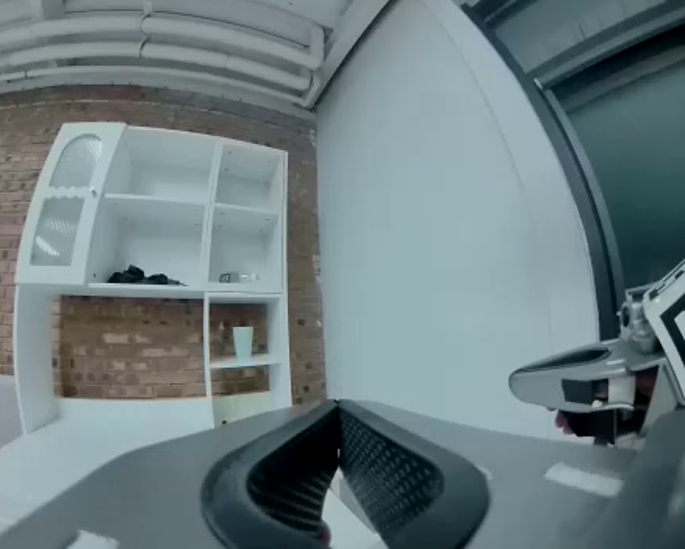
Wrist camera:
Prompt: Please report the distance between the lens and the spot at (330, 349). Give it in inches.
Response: Maybe 47 in.

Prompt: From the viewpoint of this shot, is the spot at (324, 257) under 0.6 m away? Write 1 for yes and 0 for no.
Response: 0

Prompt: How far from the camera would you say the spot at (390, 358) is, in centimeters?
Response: 84 cm, roughly.

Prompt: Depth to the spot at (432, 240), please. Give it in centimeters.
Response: I'd say 72 cm.

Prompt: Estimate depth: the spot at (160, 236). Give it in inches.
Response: Roughly 35 in from the viewpoint.

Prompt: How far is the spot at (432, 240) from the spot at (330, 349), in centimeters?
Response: Roughly 78 cm.

